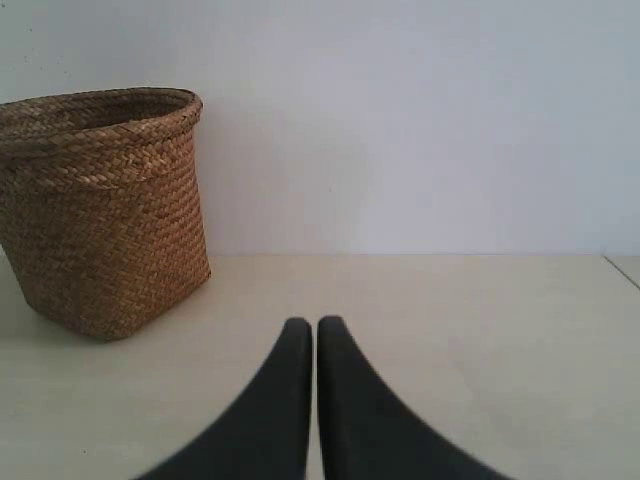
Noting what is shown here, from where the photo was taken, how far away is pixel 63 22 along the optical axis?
608 mm

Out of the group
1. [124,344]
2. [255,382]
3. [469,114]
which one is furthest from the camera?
[469,114]

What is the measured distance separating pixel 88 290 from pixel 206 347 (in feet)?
0.43

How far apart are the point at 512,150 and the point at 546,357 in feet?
0.90

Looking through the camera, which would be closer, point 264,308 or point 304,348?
point 304,348

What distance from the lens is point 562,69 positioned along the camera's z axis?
60.0 centimetres

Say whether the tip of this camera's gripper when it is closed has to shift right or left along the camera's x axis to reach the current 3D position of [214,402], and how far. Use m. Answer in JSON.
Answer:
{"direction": "left", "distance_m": 0.093}

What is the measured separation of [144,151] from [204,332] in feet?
0.69

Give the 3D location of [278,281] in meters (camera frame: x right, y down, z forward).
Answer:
(-0.053, 0.085, 0.653)

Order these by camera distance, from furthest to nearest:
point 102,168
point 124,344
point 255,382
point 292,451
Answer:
point 124,344 > point 102,168 > point 255,382 > point 292,451

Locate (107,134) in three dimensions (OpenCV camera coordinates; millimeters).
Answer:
(-184, -73, 433)

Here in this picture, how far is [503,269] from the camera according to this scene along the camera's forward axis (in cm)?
67.1

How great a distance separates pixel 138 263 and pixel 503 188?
47.0 cm

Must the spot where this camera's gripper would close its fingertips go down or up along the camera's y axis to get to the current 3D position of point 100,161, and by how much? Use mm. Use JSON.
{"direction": "up", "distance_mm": 83}

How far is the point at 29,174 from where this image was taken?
1.431 ft

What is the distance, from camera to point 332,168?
667 millimetres

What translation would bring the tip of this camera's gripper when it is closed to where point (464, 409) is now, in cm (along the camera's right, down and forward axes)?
(12.7, 13.5, 31.1)

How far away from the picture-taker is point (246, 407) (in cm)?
7.7

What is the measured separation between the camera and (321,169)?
66.8 centimetres

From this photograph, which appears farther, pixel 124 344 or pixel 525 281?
pixel 525 281

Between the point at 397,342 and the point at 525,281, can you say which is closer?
the point at 397,342

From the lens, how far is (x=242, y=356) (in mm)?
506

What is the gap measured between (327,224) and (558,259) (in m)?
0.33

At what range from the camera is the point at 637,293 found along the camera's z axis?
60.5cm

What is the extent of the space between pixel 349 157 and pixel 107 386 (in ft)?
1.28

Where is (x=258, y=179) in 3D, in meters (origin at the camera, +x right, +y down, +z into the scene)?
(-0.083, -0.053, 0.679)

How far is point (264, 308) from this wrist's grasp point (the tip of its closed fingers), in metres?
0.48
